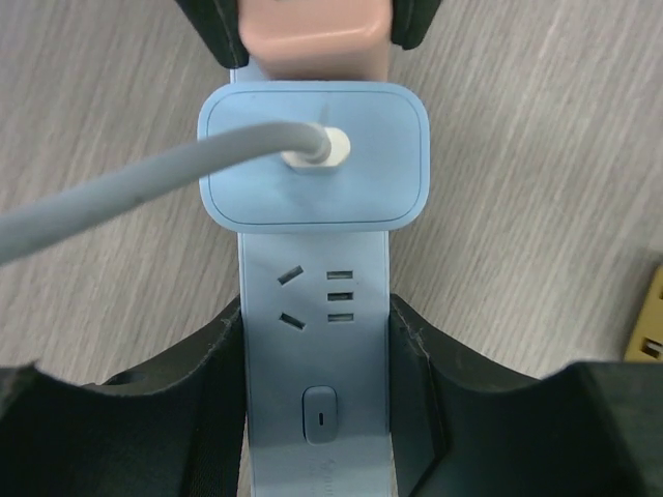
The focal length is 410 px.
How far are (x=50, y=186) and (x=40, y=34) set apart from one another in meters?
0.07

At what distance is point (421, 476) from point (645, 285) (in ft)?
0.36

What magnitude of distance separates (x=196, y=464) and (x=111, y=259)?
130mm

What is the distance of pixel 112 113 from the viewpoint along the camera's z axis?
0.17 m

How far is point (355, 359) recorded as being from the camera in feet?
0.40

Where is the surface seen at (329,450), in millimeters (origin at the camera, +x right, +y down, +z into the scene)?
(-1, 61, 123)

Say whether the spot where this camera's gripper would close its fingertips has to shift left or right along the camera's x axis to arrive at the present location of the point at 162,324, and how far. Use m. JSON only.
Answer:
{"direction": "left", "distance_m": 0.069}

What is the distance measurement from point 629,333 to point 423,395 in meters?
0.10

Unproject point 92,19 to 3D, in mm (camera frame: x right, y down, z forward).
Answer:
(-104, -101, 175)

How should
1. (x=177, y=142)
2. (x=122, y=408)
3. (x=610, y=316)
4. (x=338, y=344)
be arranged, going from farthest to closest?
(x=177, y=142) → (x=610, y=316) → (x=338, y=344) → (x=122, y=408)

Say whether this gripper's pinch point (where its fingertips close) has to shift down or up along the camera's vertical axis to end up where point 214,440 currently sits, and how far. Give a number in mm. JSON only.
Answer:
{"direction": "down", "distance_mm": 21}

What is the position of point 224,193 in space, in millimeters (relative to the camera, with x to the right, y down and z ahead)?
(-24, -13, 88)

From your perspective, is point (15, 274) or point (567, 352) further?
point (15, 274)

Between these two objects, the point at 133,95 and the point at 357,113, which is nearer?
the point at 357,113

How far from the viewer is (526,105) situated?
0.472 ft

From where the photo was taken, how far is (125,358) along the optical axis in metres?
0.17

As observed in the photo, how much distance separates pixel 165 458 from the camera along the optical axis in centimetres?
6.0

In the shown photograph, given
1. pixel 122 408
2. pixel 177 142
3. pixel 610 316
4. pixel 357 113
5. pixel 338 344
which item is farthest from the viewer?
pixel 177 142

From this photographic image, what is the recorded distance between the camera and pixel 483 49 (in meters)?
0.15

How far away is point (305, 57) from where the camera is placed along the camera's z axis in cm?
7.0

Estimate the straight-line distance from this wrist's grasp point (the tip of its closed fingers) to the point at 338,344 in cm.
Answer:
3.1

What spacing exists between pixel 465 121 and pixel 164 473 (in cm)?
14.0

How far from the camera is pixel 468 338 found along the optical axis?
5.86 inches

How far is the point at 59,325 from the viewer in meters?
0.18

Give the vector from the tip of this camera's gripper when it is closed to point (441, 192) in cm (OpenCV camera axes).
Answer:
(4.4, -4.0, 0.0)

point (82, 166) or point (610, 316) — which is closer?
point (610, 316)

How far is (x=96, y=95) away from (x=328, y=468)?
0.577ft
